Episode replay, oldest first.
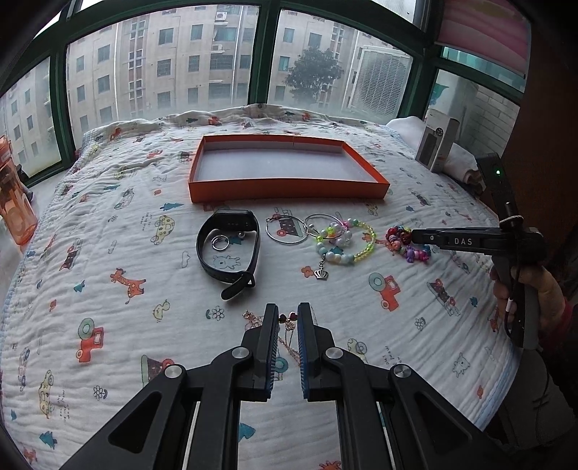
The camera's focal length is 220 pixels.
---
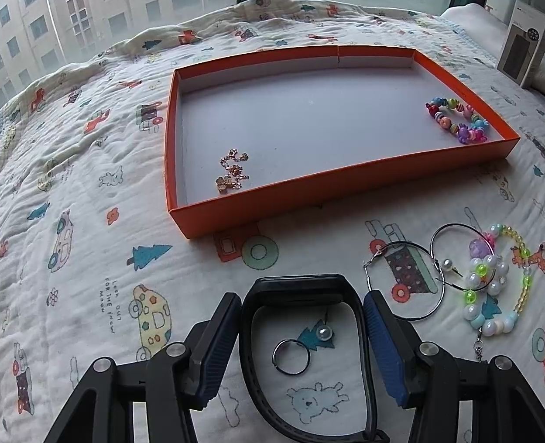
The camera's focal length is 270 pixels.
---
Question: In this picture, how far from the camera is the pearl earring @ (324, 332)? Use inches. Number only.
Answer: 4.7

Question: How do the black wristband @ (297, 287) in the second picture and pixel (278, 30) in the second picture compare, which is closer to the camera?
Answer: black wristband @ (297, 287) in the second picture

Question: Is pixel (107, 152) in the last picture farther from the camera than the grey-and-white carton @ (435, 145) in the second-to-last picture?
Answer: No.

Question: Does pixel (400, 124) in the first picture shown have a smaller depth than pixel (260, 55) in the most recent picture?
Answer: No.

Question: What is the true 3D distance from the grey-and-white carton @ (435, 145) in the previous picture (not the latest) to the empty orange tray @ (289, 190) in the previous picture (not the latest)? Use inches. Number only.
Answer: 19.0

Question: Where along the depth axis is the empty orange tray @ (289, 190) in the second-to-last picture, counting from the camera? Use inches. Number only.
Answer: 11.4

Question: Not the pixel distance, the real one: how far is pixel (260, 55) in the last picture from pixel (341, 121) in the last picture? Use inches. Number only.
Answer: 4.8

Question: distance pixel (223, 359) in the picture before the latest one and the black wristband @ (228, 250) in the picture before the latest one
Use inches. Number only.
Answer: 6.4

